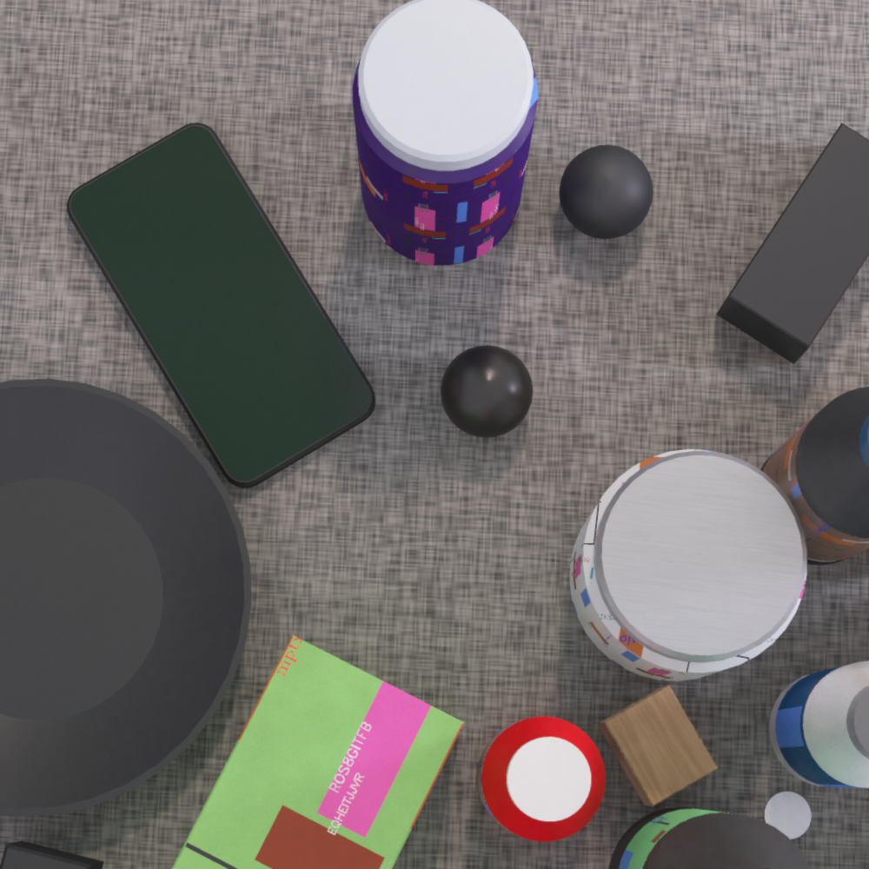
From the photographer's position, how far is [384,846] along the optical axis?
769 mm

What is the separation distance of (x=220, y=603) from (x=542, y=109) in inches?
10.13

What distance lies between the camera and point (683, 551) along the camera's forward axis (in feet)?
2.486

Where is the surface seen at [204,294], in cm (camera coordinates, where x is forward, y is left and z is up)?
(86.5, 9.8, 6.0)

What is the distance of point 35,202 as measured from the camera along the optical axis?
87.9cm

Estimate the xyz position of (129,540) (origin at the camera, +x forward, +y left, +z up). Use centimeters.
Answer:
(85.1, 12.8, -4.4)

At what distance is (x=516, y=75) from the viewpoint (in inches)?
28.92

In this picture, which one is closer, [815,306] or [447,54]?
[447,54]

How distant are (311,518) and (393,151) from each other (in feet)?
0.608

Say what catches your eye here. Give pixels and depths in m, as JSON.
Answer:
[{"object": "bottle", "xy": [541, 779], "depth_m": 0.731}, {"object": "coin", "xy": [788, 813], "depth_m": 0.837}]

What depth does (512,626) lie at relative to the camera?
33.48 inches

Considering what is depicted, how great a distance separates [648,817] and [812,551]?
0.126 m

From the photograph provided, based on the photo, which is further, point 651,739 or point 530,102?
point 651,739

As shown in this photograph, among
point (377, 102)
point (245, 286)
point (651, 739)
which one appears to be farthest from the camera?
point (245, 286)

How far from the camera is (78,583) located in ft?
2.783

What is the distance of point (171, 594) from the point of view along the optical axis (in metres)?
0.846

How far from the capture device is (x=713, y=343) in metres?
0.871

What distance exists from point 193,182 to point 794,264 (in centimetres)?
25.8
